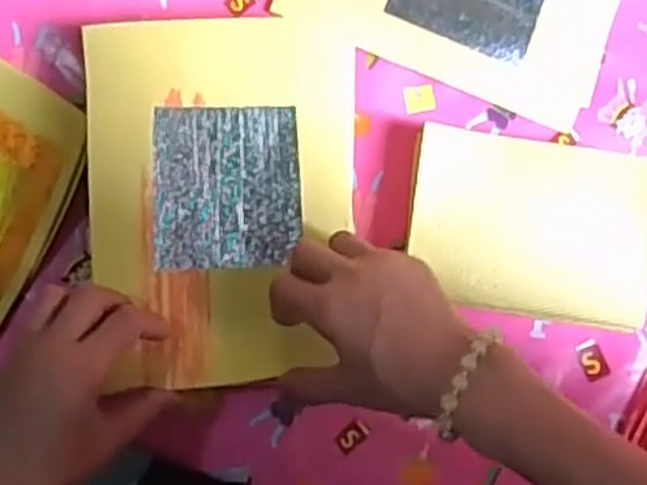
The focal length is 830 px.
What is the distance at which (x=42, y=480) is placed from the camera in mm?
424

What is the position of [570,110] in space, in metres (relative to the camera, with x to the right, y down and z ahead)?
(0.179, -0.095, 0.599)

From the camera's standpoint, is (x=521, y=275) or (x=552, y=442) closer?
(x=552, y=442)

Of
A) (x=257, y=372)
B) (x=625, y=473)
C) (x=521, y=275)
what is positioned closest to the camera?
(x=625, y=473)

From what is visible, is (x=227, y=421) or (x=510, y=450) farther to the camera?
(x=227, y=421)

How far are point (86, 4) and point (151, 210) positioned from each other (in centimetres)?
16.6

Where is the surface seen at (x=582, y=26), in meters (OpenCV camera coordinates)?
(0.186, -0.155, 0.597)

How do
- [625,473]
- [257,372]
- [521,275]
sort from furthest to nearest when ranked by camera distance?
[521,275], [257,372], [625,473]

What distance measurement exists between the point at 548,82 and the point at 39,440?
41.0cm

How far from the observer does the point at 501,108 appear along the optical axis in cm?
59.6

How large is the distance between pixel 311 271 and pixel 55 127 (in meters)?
0.218

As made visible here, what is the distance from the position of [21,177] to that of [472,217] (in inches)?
11.82

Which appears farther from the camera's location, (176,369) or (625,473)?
(176,369)

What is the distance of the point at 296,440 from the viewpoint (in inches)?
22.37

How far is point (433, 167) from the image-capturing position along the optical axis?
21.71 inches

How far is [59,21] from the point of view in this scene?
22.57 inches

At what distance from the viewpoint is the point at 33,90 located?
0.559 meters

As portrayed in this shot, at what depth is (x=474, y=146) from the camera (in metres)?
0.558

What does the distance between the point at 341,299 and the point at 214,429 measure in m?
0.178

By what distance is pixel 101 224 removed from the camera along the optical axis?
1.667 ft

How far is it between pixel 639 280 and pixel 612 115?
0.425 ft

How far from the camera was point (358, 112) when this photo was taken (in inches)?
22.88

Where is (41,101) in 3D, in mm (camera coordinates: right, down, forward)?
(-187, -94, 559)
